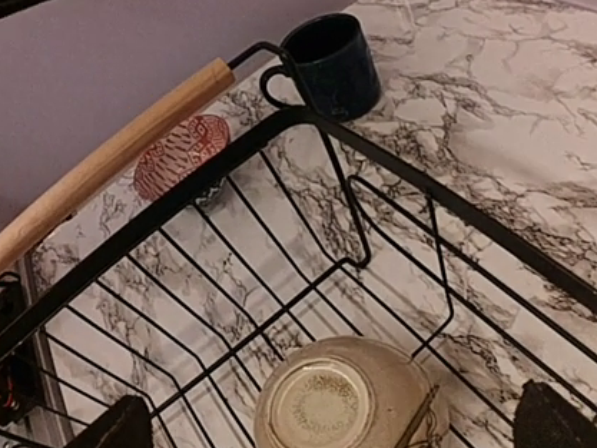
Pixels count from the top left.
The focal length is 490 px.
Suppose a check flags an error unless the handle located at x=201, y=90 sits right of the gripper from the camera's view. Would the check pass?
no

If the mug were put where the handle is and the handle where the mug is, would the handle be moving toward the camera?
no

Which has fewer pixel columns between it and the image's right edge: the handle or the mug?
the mug

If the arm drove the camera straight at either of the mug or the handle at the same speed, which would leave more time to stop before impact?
the mug

